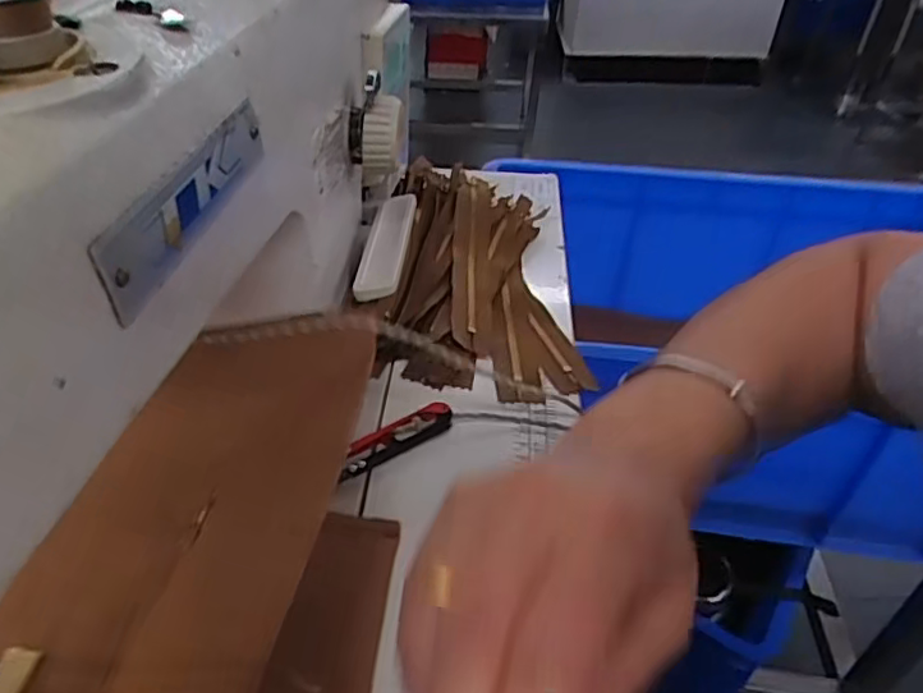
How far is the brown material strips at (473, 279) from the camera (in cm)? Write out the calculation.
Edges: (460, 167), (462, 388)
True span ≈ 15.7 cm
Span in the image = √((462 - 460)² + (388 - 167)²) = 221 px
Focal length ≈ 710 px
Depth = focal length · true span / span in the image = 710 · 15.7 / 221 = 50.4 cm
